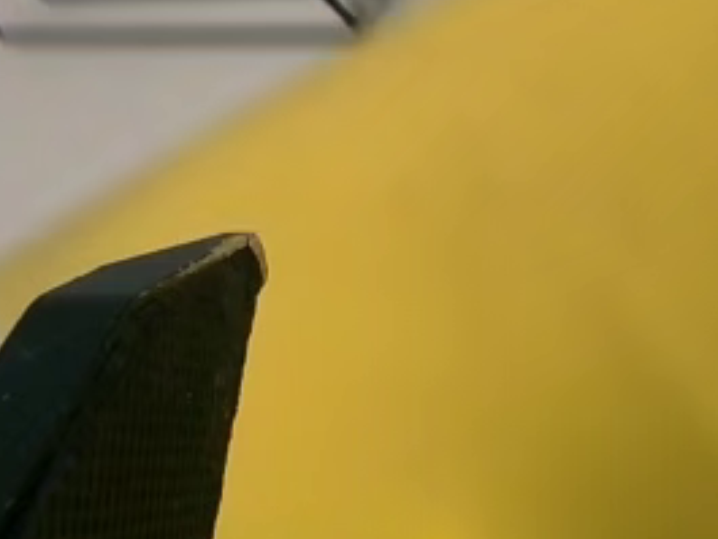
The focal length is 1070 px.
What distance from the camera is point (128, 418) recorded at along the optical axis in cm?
7.4

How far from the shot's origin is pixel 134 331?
7.6cm

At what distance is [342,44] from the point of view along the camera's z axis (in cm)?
33.2

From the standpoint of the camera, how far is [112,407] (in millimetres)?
72

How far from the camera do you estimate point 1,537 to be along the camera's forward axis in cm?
6.2

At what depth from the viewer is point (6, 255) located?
1.099 ft
